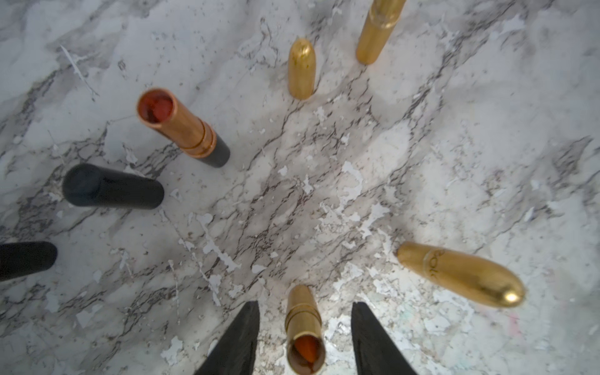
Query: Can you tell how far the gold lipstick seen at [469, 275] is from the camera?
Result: 91 mm
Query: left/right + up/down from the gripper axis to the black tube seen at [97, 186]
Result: left by 98 mm and up by 45 mm
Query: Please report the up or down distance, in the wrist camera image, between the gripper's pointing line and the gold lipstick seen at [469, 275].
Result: up by 17 mm
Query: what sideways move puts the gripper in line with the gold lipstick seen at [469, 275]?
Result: right by 72 mm
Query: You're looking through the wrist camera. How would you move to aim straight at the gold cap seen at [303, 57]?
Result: right by 0 mm and up by 97 mm
